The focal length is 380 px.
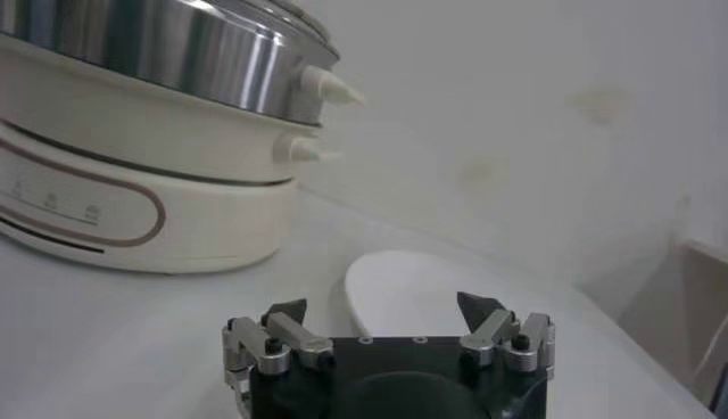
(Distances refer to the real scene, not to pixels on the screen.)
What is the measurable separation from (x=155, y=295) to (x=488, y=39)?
2.074 feet

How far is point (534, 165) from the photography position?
2.241 ft

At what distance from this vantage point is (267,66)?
28.8cm

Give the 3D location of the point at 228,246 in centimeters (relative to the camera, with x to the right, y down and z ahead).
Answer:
(-12.1, 2.6, 32.7)

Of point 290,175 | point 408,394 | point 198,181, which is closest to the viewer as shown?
point 408,394

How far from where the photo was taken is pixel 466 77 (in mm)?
659

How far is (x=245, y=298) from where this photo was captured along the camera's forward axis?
1.057 feet

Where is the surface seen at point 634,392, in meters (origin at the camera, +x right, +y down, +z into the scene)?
(0.265, 0.174, 0.368)

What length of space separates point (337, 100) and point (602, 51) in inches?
21.66

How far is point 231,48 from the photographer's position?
265 millimetres

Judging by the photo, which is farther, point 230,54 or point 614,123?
point 614,123

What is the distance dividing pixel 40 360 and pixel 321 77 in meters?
0.265

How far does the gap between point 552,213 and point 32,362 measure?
73.1 cm

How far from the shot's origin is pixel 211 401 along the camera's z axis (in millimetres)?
214

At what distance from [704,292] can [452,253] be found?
1.638 feet

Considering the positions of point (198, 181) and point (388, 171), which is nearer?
point (198, 181)

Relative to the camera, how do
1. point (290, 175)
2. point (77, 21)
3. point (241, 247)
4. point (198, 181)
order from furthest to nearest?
point (290, 175) → point (241, 247) → point (198, 181) → point (77, 21)

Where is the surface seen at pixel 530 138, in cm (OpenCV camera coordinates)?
(29.5, -14.1, 67.3)

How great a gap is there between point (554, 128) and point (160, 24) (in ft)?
2.079

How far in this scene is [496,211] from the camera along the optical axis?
0.707 meters

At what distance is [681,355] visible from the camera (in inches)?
28.78

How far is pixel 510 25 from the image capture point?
63.5 cm
